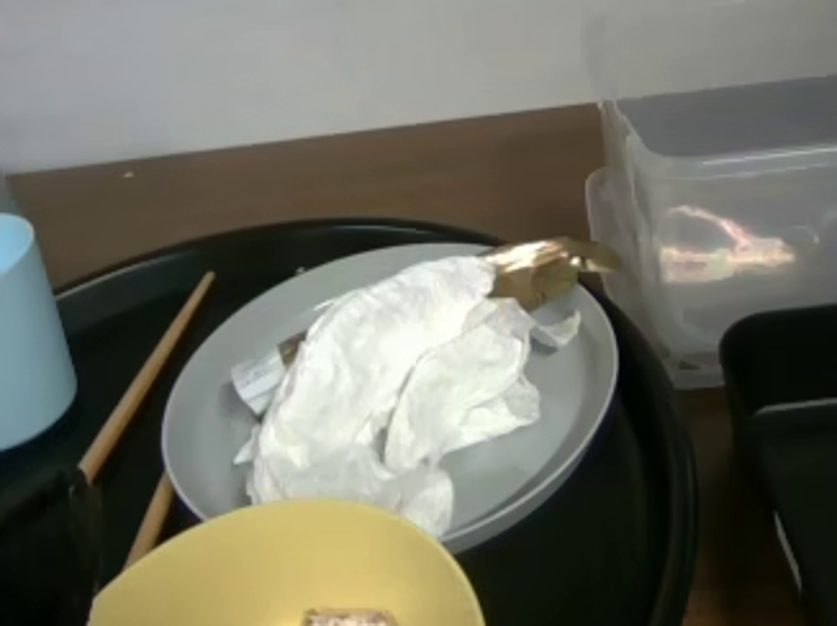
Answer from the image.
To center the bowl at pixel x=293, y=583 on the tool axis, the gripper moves 0.062 m left and 0.143 m down.
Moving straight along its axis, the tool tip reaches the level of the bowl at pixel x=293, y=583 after 0.114 m.
